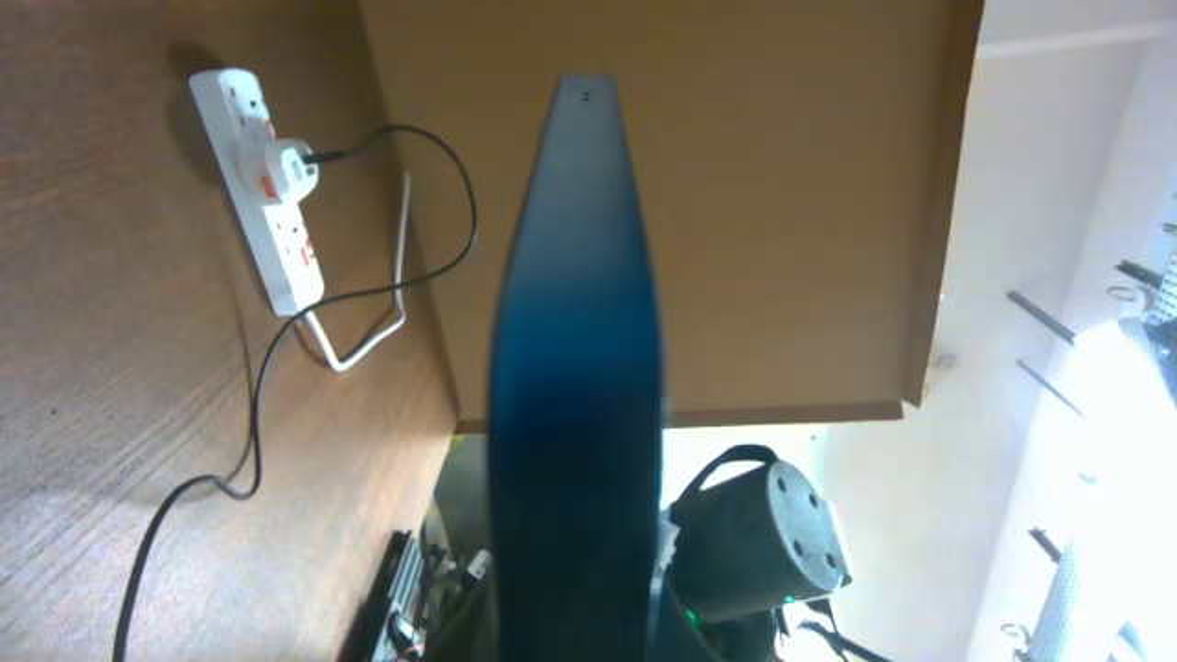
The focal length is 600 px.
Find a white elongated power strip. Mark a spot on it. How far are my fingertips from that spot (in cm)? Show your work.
Where the fingertips would meet: pixel (583, 543), depth ≈ 9.5 cm
White elongated power strip: pixel (227, 89), depth ≈ 46.3 cm
Ahead = object depth - fingertip depth = 46.3 - 9.5 = 36.8 cm
Right of the fingertips ≈ -28.3 cm
Down from the fingertips ≈ -22.4 cm
Distance = √(ahead² + right² + down²) = √(36.8² + (-28.3)² + (-22.4)²) = 51.5 cm
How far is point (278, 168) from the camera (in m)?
0.467
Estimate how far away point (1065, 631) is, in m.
2.805
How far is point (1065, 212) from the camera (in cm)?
245.7
